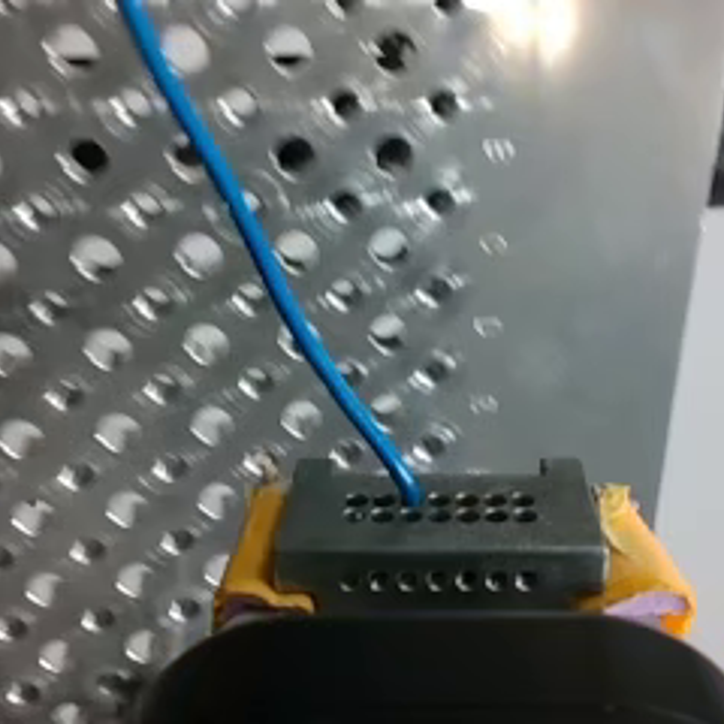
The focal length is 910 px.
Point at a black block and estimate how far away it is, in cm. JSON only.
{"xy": [444, 535], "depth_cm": 11.1}
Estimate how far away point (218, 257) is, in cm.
18.9
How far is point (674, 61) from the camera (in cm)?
19.1
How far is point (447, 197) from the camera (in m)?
0.193
